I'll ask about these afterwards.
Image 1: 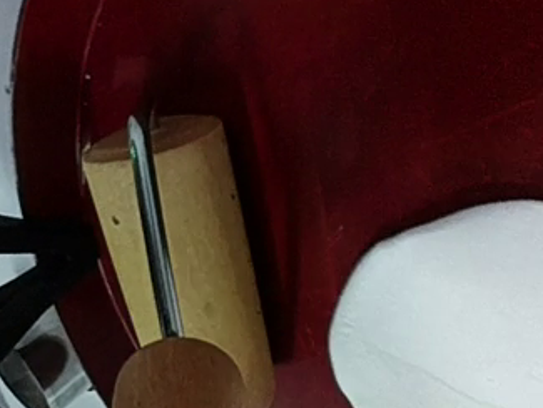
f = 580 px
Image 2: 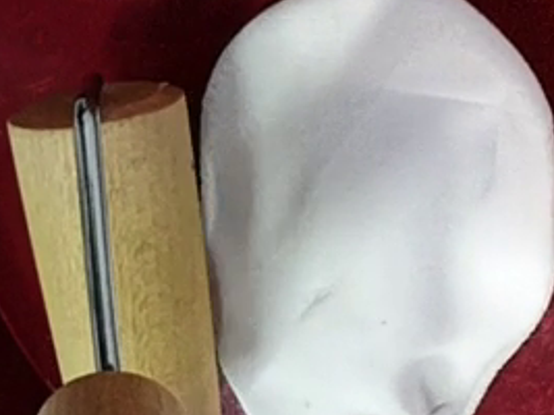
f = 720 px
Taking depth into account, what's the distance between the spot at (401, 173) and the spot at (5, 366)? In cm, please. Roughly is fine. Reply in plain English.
Measured in 3D, the distance from the spot at (401, 173) to the spot at (5, 366) is 15 centimeters.
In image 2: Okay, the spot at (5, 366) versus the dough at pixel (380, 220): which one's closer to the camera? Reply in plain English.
Comparing how far the spot at (5, 366) and the dough at pixel (380, 220) are from the camera, the nearer is the dough at pixel (380, 220).
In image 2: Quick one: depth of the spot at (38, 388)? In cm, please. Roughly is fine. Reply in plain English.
From the look of it, the spot at (38, 388) is 24 centimeters from the camera.
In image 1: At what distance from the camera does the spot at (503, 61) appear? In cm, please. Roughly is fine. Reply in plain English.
Looking through the camera, the spot at (503, 61) is about 10 centimeters away.
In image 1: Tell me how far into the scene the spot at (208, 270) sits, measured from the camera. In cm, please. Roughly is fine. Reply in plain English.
The spot at (208, 270) sits 15 centimeters from the camera.
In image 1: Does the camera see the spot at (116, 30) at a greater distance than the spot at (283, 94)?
yes
